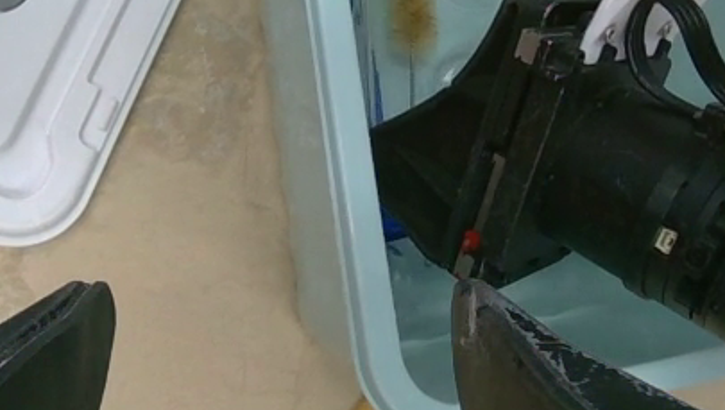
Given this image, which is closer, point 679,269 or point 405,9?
point 679,269

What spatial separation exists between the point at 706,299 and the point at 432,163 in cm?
10.9

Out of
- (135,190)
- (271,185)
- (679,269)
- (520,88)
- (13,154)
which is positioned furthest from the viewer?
(271,185)

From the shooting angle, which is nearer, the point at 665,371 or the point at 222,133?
the point at 665,371

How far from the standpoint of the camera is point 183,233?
0.36 m

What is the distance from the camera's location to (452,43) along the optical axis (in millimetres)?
429

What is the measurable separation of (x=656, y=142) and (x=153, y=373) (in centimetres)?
24.0

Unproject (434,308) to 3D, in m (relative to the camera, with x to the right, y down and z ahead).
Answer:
(0.036, 0.053, 0.404)

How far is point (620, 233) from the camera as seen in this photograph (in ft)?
0.76

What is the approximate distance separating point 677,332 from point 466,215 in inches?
4.51

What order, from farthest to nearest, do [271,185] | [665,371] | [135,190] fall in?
[271,185] > [135,190] > [665,371]

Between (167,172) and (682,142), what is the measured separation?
0.23 metres

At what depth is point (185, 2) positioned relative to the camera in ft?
1.24

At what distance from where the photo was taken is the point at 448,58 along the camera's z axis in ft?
1.40

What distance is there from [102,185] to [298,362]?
12.7 cm

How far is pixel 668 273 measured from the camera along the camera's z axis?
0.731ft

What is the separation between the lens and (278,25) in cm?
34.2

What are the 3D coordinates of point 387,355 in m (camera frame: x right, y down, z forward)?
(0.007, 0.046, 0.241)

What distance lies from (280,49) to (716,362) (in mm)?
218

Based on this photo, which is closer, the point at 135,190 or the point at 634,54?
the point at 634,54

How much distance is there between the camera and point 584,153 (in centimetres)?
23.5

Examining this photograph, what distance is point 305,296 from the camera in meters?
0.36

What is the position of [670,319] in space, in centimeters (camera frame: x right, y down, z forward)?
(13.1, 4.9, 33.9)
